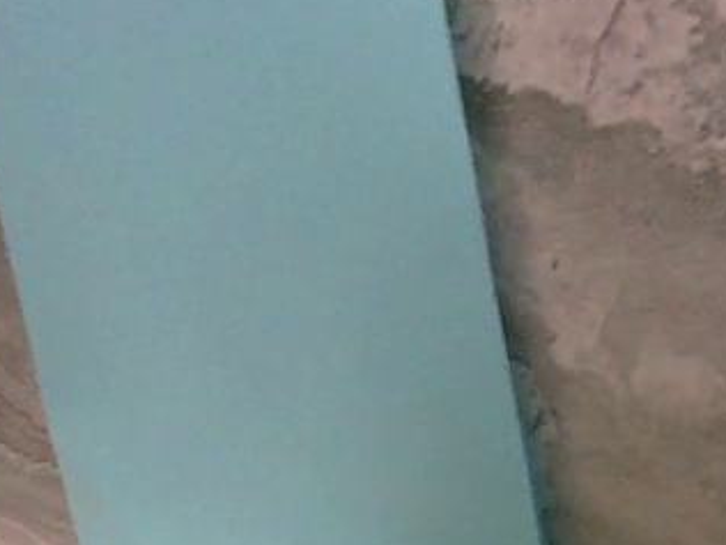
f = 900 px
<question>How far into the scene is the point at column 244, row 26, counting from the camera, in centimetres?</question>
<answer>Approximately 10.9 cm.</answer>
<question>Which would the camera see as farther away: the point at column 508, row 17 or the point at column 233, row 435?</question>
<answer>I think the point at column 233, row 435.</answer>
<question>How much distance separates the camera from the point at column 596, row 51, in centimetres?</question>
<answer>Roughly 8.2 cm.</answer>
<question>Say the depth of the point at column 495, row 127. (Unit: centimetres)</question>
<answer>Somewhere near 8.9 cm.</answer>
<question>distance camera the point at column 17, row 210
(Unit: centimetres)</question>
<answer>Somewhere near 15.0 cm.</answer>
